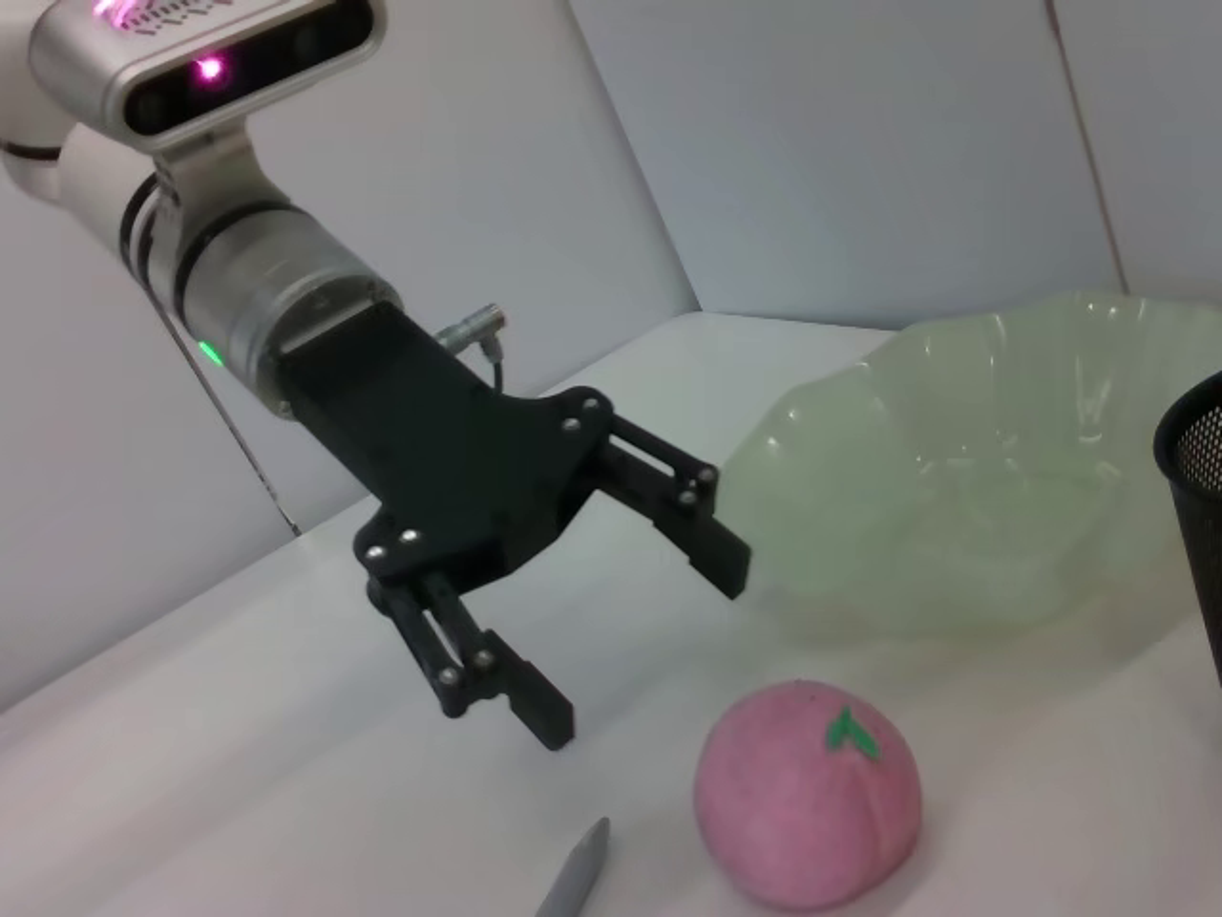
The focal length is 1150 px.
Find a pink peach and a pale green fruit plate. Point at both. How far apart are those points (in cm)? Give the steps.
Pink peach: at (806, 791), depth ≈ 33.0 cm
Pale green fruit plate: at (974, 480), depth ≈ 51.7 cm
Difference in the image plane ≈ 13.5 cm
Depth difference = 51.7 - 33.0 = 18.7 cm
Distance = sqrt(difference in the image plane^2 + depth difference^2) = sqrt(13.5^2 + 18.7^2) = 23.1 cm
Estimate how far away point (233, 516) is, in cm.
83.2
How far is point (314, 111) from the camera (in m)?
0.794
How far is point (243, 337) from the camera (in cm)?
36.0
